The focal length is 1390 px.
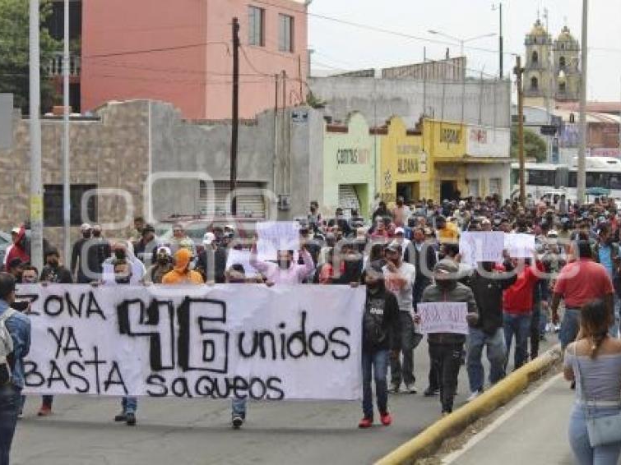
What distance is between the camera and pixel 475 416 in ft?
43.5

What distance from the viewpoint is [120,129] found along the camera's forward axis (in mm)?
38605

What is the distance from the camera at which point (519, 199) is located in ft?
178

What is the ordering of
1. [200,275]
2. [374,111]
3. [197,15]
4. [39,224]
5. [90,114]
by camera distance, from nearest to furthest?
[200,275] → [39,224] → [90,114] → [197,15] → [374,111]

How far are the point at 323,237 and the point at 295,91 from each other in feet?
120

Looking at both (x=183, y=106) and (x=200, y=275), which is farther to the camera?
(x=183, y=106)

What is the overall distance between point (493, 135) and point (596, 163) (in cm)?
1506

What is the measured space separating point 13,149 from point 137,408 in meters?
24.2

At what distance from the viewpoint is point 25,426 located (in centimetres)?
1302

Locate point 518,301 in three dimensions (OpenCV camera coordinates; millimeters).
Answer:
(2336, 780, 15589)

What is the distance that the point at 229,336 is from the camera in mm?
13158

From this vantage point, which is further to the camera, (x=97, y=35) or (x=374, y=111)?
(x=374, y=111)

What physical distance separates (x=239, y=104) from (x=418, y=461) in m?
45.3

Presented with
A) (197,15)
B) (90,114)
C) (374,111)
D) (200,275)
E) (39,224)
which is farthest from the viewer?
(374,111)

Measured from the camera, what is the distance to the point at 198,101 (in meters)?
53.2

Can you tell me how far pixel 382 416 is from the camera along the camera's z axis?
12889mm

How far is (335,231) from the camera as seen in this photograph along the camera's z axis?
2381cm

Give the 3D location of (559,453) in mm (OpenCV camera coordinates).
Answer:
(2051, 1817, 11425)

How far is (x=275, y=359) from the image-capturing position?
43.0ft

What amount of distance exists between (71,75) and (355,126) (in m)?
14.3

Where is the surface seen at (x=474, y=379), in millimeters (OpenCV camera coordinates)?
(1683, 1518, 14278)

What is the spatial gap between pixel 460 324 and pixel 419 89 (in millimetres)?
60905

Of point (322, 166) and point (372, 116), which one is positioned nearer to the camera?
point (322, 166)
